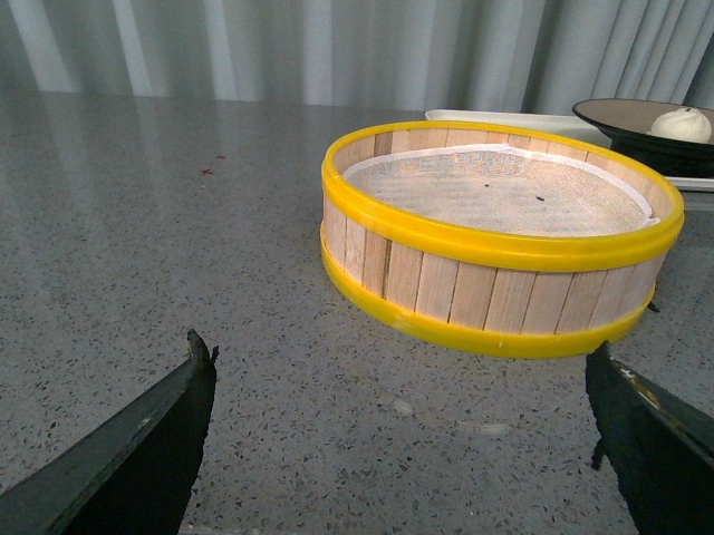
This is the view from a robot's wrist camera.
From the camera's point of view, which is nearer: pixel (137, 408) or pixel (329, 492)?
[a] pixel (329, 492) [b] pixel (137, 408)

[b]

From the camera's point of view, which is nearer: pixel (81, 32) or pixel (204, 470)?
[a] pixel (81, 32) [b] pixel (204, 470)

[b]

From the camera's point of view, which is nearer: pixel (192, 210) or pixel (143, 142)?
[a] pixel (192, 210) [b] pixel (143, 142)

[a]

